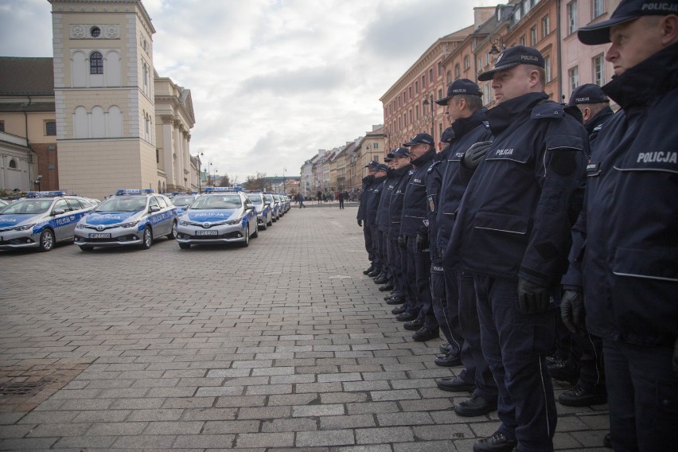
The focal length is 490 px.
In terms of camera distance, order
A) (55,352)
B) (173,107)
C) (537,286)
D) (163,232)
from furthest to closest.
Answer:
(173,107) > (163,232) > (55,352) > (537,286)

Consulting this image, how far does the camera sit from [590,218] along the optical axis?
2.18 meters

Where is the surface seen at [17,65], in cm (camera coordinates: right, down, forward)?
(-4545, -2270, 6994)

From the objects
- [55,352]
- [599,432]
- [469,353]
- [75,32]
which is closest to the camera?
[599,432]

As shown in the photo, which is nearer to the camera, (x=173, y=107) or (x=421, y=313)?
(x=421, y=313)

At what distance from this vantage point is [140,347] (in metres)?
5.11

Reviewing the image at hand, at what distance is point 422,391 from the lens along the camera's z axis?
391 centimetres

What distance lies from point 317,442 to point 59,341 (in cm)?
368

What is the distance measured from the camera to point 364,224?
10.2m

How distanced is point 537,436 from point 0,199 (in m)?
23.8

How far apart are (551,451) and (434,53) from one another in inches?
2495

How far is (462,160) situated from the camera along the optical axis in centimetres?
344

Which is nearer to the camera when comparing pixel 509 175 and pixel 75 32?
pixel 509 175

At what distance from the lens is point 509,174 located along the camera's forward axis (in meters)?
2.79

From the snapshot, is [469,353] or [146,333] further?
[146,333]

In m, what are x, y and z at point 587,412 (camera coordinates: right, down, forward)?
(1.78, 1.33, 3.53)

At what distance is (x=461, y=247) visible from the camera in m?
3.03

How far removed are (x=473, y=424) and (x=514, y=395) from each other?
0.71 m

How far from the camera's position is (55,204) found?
15.9 metres

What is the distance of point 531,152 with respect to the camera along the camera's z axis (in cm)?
274

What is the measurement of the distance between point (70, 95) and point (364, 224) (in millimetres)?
49014

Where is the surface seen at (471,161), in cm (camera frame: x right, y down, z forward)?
(89, -43, 332)

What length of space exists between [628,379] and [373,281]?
279 inches
